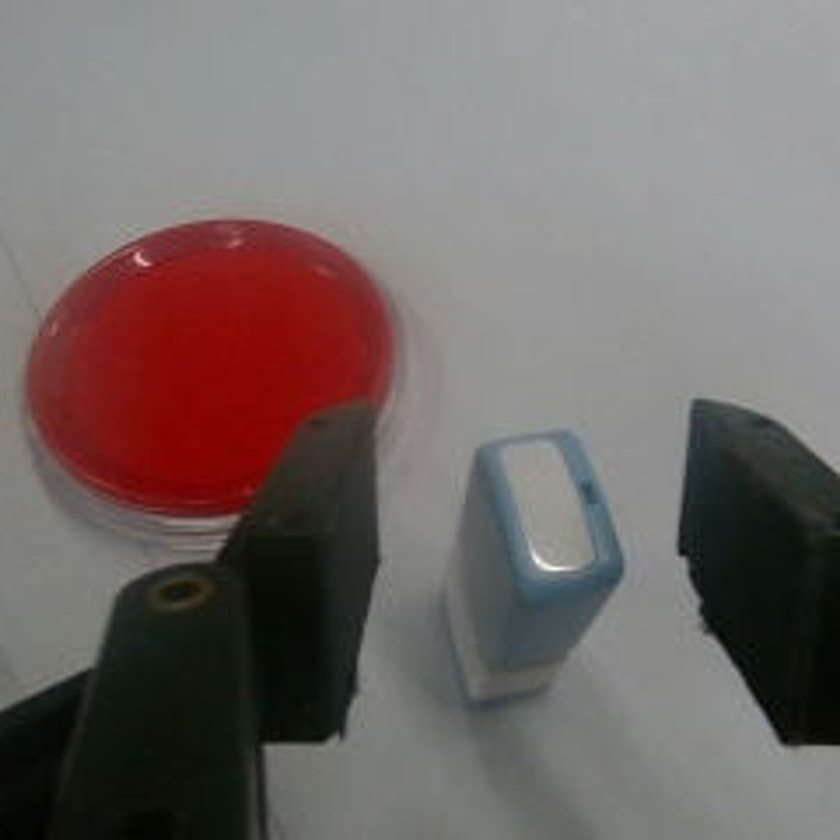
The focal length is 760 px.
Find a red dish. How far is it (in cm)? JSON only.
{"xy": [222, 330], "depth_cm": 16.7}
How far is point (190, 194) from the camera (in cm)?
20.7
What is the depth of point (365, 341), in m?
0.166
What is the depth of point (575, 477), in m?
0.097
